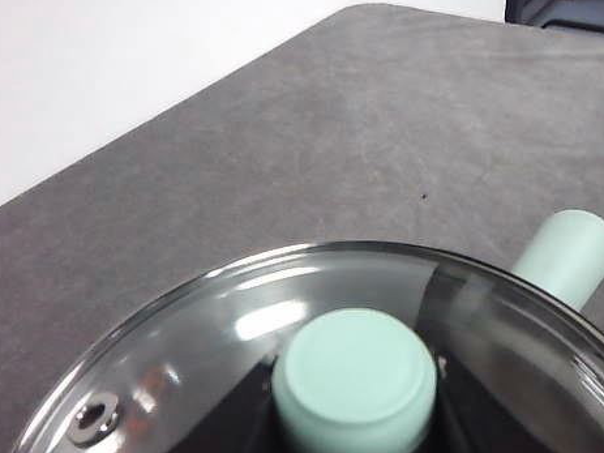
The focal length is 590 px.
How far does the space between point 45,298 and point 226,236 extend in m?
0.123

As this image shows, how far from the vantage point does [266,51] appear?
2.283 feet

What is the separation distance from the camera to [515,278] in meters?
0.177

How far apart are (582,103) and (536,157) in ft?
0.360

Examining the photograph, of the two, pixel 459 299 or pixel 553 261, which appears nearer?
pixel 459 299

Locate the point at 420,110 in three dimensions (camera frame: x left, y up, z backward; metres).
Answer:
(-0.113, 0.111, -0.559)

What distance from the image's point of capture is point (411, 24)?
28.78 inches

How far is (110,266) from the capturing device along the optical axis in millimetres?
422

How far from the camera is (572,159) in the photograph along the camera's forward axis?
0.473 metres

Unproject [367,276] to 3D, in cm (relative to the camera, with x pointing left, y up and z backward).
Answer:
(-2.1, -1.6, -18.5)

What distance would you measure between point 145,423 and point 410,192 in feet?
1.099

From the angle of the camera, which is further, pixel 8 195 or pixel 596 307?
pixel 8 195

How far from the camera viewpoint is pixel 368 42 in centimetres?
69.6

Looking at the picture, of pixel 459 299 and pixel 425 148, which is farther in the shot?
pixel 425 148

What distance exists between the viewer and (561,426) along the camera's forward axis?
157 mm

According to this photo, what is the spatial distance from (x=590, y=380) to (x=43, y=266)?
375 mm

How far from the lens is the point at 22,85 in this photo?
1.579 ft
